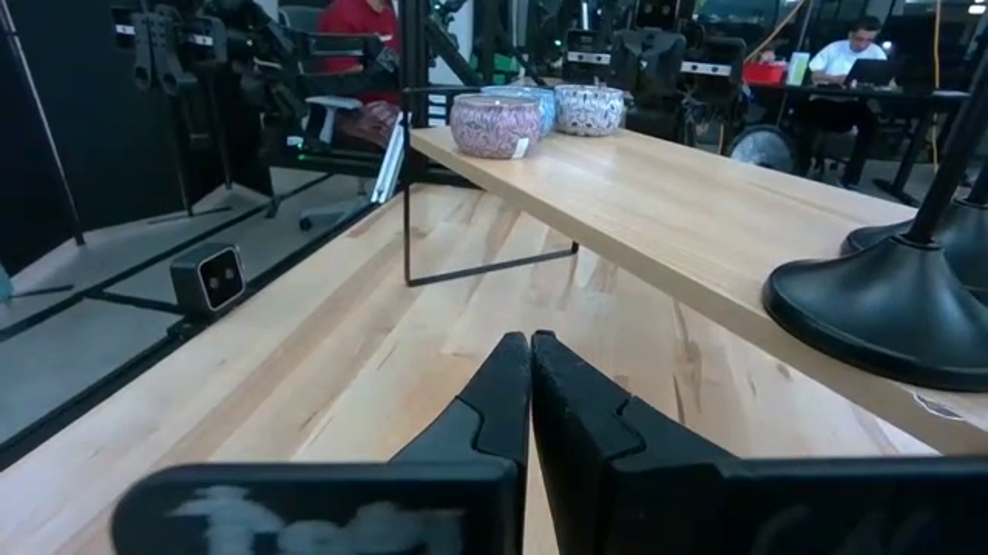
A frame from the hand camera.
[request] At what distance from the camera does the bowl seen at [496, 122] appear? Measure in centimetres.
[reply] Roughly 32.2 centimetres.
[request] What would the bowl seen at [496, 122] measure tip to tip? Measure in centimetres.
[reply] It comes to about 6.0 centimetres.
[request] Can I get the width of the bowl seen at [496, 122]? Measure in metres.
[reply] Best guess: 0.040 metres.
